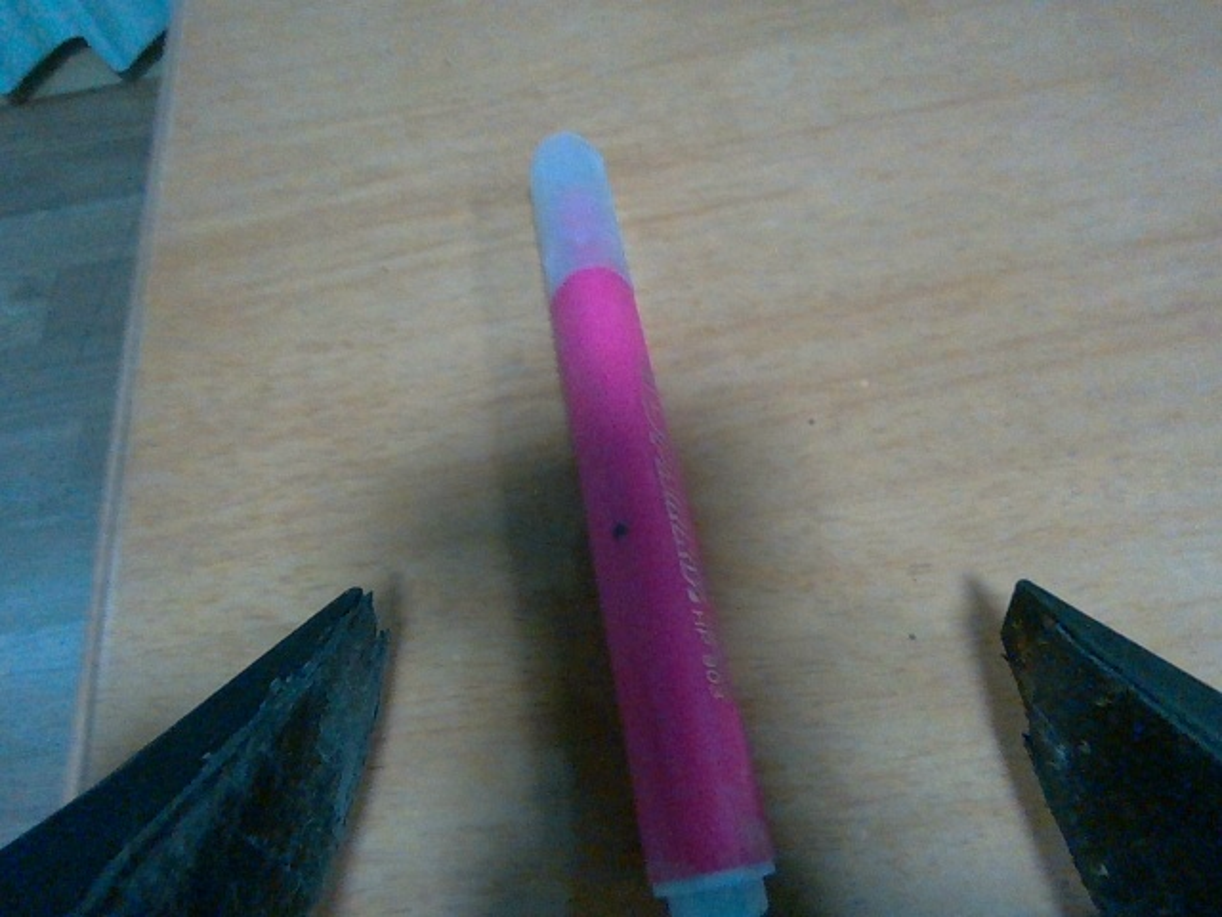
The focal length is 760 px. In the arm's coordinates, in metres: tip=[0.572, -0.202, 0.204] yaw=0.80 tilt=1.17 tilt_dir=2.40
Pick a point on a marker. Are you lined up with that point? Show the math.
Marker: pixel (701, 826)
Spot straight below the gripper: (687, 617)
Gap right in the image ~ 0.001 m
Gap up in the image ~ -0.025 m
Image right, in the arm's axes = (cos(yaw), sin(yaw)) = (cos(0.80), sin(0.80)) = (0.697, 0.717)
Image up, in the arm's axes = (-sin(yaw), cos(yaw)) = (-0.717, 0.697)
Move = gap right * image right + gap up * image up = 0.001 * (0.697, 0.717) + (-0.025) * (-0.717, 0.697) = (0.019, -0.017) m
Goal = tip + move = (0.572, -0.202) + (0.019, -0.017) = (0.591, -0.219) m
Distance to move = sqrt(0.019**2 + (-0.017)**2) = 0.025 m
Lined up (within 0.02 m)? 0.025 >= 0.02, so no
